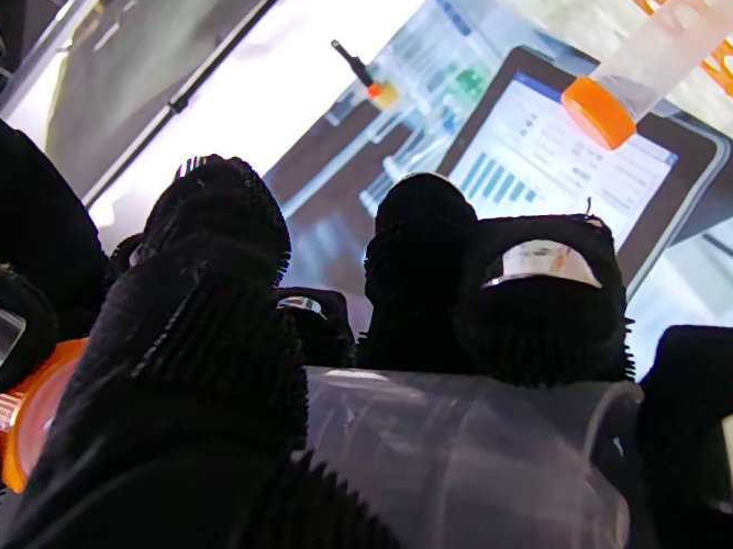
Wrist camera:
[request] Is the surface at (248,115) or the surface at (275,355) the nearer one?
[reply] surface at (275,355)
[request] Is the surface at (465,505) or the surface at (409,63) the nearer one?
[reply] surface at (465,505)
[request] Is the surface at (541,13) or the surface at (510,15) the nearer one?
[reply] surface at (541,13)
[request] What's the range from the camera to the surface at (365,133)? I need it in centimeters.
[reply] 107.5
